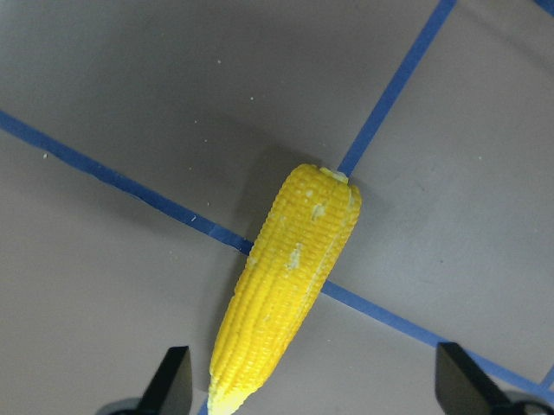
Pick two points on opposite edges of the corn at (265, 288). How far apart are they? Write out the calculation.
Physical size ≈ 4.5 cm
Opposite edges: (240, 276), (308, 310)
Size in pixels = sqrt((308 - 240)^2 + (310 - 276)^2) = 76 px
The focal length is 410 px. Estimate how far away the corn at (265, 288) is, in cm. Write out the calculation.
Depth = focal length * physical size / size in pixels = 410 * 4.5 / 76 = 24.3 cm
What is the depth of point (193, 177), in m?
0.27
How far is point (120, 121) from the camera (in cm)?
25.5
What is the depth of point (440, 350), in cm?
13.5
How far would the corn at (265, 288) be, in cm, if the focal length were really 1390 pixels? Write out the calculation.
Depth = focal length * physical size / size in pixels = 1390 * 4.5 / 76 = 82.3 cm
